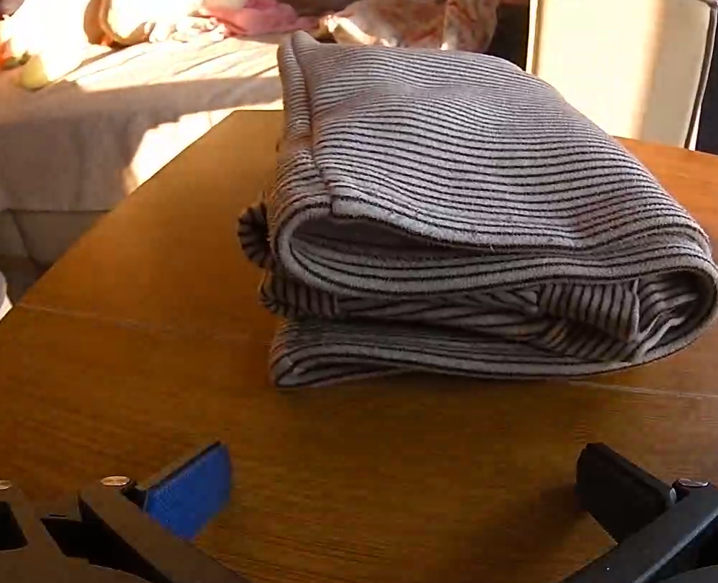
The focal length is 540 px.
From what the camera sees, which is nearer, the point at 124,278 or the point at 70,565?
the point at 70,565

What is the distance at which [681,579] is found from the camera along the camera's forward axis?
5.5 centimetres

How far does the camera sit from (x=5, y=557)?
60mm

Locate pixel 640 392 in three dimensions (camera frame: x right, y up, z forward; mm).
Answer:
(100, -36, 172)

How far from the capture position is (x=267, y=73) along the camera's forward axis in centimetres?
80.4

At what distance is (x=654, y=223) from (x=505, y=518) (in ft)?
0.357

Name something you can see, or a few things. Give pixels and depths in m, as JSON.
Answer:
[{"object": "folded striped garment", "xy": [473, 206], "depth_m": 0.164}]

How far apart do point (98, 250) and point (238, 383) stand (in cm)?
13.9

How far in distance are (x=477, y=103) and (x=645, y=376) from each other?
0.418 feet

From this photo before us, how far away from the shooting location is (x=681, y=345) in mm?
172

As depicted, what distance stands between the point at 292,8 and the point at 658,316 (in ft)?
3.843

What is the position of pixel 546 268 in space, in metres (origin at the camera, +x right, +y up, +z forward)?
(0.057, 0.007, 0.158)

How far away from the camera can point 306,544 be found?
136 millimetres

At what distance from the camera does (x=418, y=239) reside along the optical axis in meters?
0.148

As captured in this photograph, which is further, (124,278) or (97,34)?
(97,34)

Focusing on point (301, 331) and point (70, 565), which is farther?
point (301, 331)

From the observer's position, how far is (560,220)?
16.9 centimetres

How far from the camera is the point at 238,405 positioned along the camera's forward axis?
179 millimetres
